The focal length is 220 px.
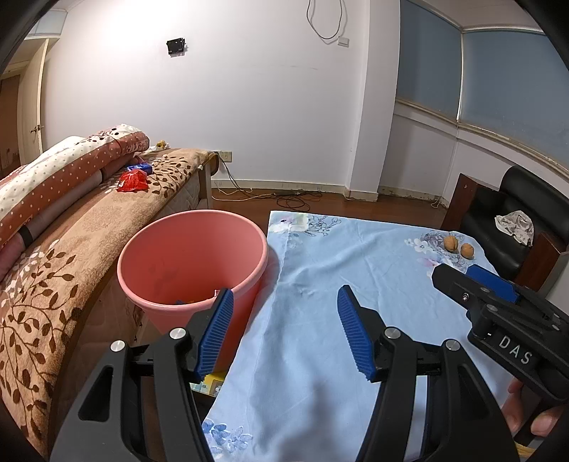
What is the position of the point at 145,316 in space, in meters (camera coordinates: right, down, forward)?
(-0.328, 0.193, 0.413)

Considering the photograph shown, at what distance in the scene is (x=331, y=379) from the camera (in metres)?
0.185

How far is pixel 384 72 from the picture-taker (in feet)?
4.018

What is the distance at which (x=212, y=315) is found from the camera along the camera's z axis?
0.090m

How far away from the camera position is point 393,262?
0.356 m

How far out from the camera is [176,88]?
1314 millimetres

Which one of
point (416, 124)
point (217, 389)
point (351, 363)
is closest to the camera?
point (351, 363)

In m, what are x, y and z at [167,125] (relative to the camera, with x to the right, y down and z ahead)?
(-0.989, -0.914, 1.478)

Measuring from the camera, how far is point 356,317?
0.090 m

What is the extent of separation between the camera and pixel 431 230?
0.431 metres

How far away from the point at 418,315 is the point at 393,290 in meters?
0.058

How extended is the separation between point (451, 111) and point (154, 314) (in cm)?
269.9

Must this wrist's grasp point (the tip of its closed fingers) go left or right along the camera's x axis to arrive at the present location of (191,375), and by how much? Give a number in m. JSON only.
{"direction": "left", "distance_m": 0.033}

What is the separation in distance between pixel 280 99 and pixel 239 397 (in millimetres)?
1769

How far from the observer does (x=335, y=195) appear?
1.872m

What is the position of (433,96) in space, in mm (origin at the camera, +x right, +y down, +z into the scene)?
(1461, -1355, 1463)

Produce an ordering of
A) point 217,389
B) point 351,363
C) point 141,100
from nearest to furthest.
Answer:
point 351,363 → point 217,389 → point 141,100

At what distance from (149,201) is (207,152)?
0.511 meters

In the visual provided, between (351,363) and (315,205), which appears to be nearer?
(351,363)

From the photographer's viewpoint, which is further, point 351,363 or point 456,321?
point 456,321

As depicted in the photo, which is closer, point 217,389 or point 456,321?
point 456,321

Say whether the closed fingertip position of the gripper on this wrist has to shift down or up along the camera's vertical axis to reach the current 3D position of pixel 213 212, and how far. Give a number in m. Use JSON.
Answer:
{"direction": "up", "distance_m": 0.074}

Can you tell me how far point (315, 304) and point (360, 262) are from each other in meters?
0.125

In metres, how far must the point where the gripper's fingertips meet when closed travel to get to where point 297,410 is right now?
0.131

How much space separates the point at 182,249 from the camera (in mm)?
389

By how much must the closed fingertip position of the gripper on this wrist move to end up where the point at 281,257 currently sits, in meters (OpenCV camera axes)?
(-0.005, 0.000, 0.203)

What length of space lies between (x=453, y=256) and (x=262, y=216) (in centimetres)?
122.6
